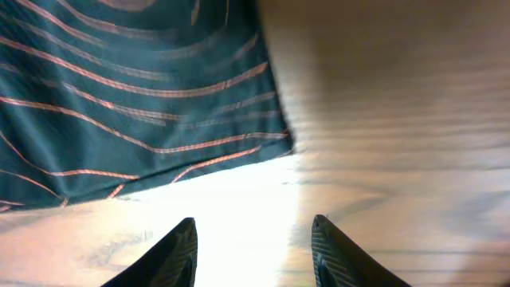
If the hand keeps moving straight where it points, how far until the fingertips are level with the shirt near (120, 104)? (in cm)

roughly 4 centimetres

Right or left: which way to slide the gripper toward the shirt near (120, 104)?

left

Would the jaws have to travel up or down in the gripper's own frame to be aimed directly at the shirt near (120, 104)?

up

